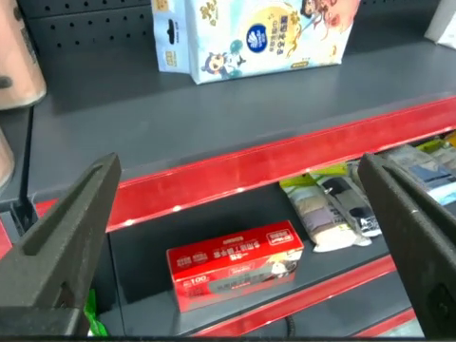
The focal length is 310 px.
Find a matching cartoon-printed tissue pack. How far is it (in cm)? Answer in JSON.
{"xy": [252, 32], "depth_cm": 35.5}
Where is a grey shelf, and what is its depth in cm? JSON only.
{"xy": [199, 114], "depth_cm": 33.7}
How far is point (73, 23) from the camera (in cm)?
44.8
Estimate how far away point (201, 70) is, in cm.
37.2
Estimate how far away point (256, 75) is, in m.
0.400
